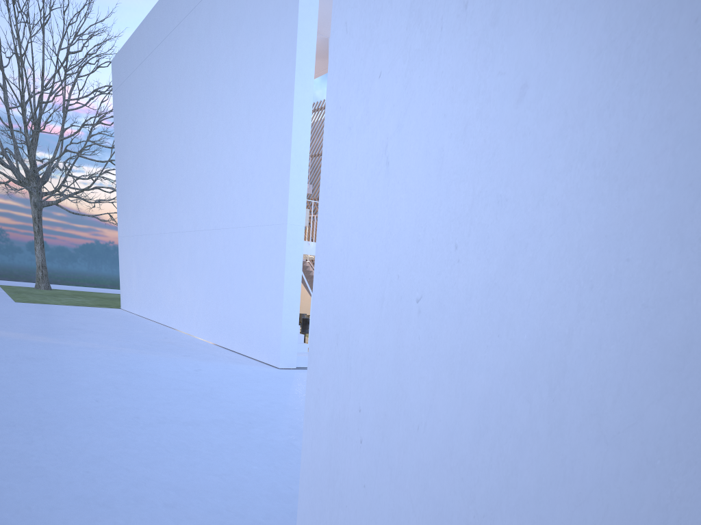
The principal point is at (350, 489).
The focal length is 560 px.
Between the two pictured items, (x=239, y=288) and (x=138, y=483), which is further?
(x=239, y=288)

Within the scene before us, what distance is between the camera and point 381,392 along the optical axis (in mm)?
1083

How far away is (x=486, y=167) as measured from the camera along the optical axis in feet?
2.67

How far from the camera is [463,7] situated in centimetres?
82

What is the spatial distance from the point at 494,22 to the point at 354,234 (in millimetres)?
407

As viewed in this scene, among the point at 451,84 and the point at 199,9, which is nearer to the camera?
the point at 451,84

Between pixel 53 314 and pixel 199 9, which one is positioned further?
pixel 53 314

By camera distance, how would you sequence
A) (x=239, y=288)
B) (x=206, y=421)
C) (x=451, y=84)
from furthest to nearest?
(x=239, y=288), (x=206, y=421), (x=451, y=84)

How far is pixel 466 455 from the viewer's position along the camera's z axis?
2.98 feet

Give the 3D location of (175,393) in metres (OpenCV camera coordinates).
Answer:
(-1.31, -0.71, 4.21)

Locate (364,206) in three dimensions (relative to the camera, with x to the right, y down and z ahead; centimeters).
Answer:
(3, -53, 107)

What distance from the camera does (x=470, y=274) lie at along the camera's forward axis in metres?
0.86

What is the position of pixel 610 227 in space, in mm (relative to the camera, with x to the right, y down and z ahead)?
(308, -310, 668)

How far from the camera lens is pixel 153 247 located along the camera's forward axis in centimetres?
932

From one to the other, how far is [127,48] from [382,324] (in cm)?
1149

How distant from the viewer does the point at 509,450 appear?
2.73 feet

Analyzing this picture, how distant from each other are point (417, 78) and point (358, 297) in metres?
0.36

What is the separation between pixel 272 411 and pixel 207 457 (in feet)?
4.00

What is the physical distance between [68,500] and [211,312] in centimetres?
579

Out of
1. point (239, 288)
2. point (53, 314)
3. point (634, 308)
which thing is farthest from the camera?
point (53, 314)

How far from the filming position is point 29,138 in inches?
585

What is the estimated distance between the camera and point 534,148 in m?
0.74

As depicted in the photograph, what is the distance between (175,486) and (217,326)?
17.6ft
